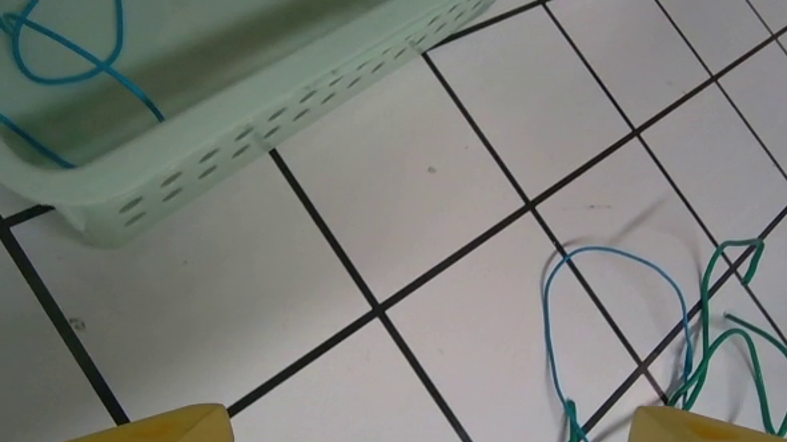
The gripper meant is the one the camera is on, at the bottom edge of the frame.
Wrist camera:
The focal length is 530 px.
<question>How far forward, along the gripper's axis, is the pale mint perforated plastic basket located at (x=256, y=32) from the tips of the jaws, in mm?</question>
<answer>Approximately 190 mm.</answer>
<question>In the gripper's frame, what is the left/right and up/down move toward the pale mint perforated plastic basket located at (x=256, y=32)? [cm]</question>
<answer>It's 8.0 cm left and 5.0 cm up in the gripper's frame.</answer>
